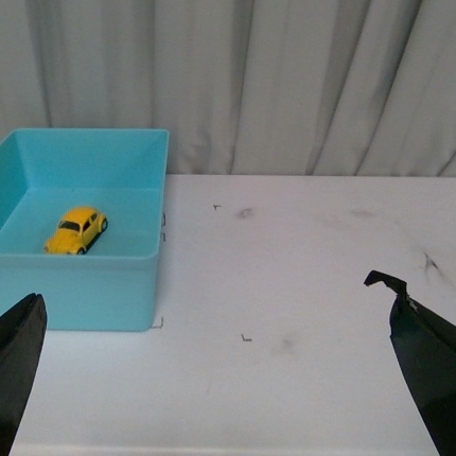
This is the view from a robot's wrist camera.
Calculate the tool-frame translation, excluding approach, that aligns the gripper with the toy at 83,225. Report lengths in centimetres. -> Left: 11.3 centimetres / down: 20.0 centimetres.
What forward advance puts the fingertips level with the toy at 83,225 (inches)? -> Approx. 13.7 inches.
